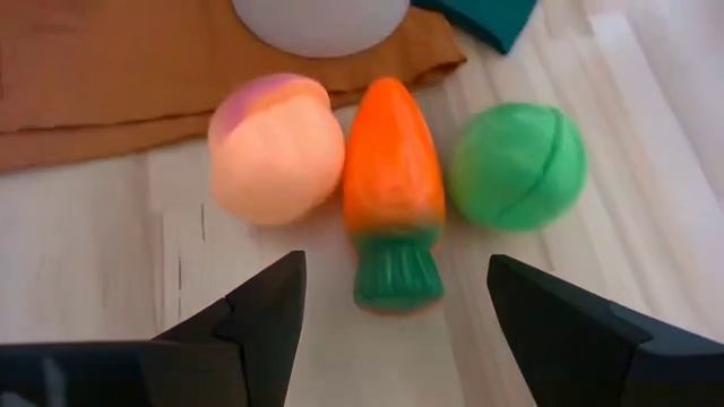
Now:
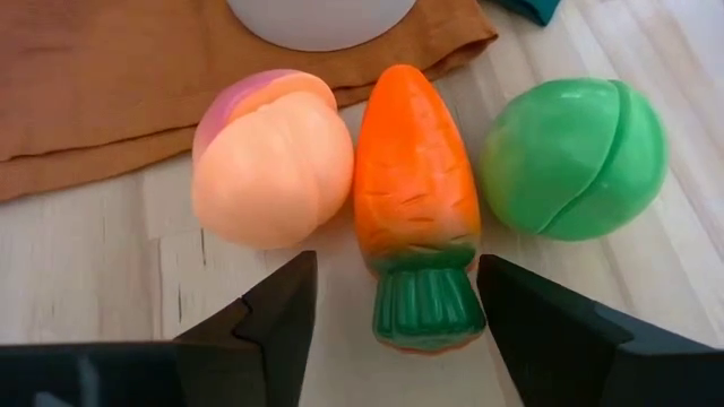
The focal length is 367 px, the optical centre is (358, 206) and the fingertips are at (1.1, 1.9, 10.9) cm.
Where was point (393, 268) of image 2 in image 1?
[374, 243]
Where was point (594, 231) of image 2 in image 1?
[533, 225]
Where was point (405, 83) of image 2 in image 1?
[391, 93]
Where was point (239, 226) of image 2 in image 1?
[252, 204]
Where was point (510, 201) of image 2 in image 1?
[470, 197]
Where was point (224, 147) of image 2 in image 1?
[241, 138]
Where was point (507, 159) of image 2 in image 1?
[469, 164]
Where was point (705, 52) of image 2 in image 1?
[625, 89]
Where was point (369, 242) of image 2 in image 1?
[355, 222]
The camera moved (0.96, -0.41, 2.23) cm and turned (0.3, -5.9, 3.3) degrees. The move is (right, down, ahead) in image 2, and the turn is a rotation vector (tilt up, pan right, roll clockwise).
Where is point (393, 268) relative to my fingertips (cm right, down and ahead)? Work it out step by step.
In image 1: (374, 243)
Lens distortion: small
Without the rotation = (374, 243) rotated by (-0.3, 5.9, -3.3) degrees = (414, 243)
Disparity in y = 243 - 268 = -25 px
Pixels from centre = 243 - 206 = 37 px
Depth = (focal length * move down - pixels from centre * move ahead) / disparity = (367 * (-0.41) - 37 * 2.23) / (-25) = (-150.47 - 82.51) / (-25) = -232.98 / (-25) = 9.3 cm
Right of the camera = (x - centre x) * depth / focal length = (393 - 358) * 9.3 / 367 = 0.9 cm
Down from the camera = (y - centre y) * depth / focal length = (268 - 206) * 9.3 / 367 = 1.6 cm
From the fingertips = (right, down, depth) - fingertips = (0.9, 1.6, 9.3) - (1.1, 1.9, 10.9) = (-0.2, -0.3, -1.6) cm
Between the fingers? yes
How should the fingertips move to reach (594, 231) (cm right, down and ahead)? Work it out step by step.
In image 1: (533, 225)
Lens distortion: small
Without the rotation = (533, 225) rotated by (-0.3, 5.9, -3.3) degrees = (583, 216)
Disparity in y = 216 - 231 = -15 px
Pixels from centre = 216 - 206 = 10 px
Depth = (focal length * move down - pixels from centre * move ahead) / disparity = (367 * (-0.41) - 10 * 2.23) / (-15) = (-150.47 - 22.3) / (-15) = -172.77 / (-15) = 11.5 cm
Right of the camera = (x - centre x) * depth / focal length = (594 - 358) * 11.5 / 367 = 7.4 cm
Down from the camera = (y - centre y) * depth / focal length = (231 - 206) * 11.5 / 367 = 0.8 cm
From the fingertips = (right, down, depth) - fingertips = (7.4, 0.8, 11.5) - (1.1, 1.9, 10.9) = (6.3, -1.1, 0.6) cm
Between the fingers? no
